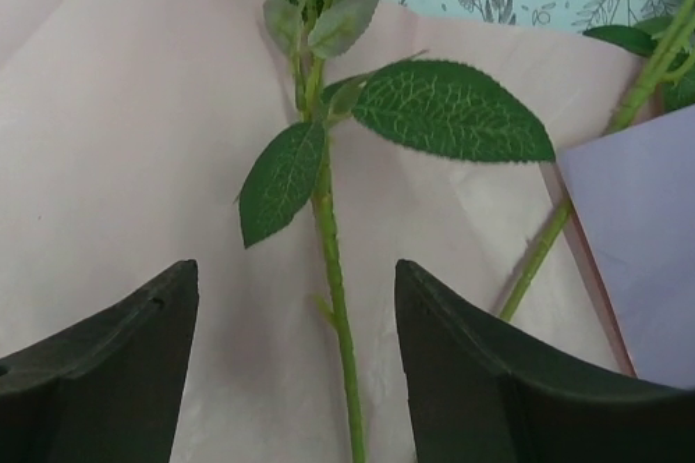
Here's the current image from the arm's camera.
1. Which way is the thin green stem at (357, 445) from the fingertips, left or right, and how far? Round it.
Right: 2 cm
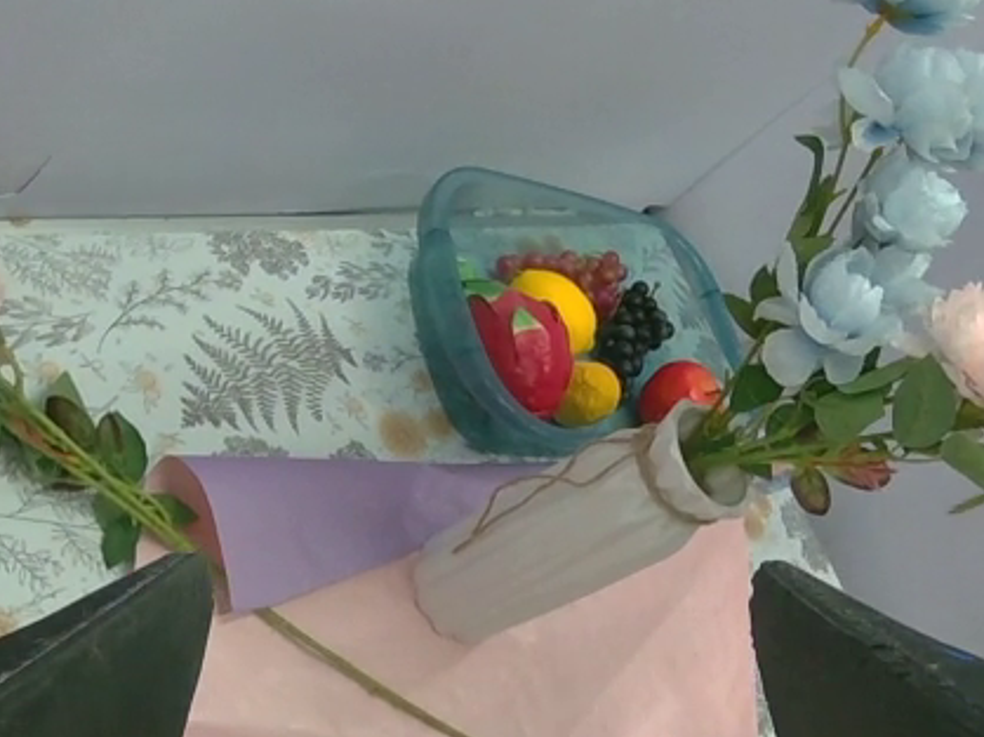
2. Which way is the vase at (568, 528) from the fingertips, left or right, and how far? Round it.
Right: 5 cm
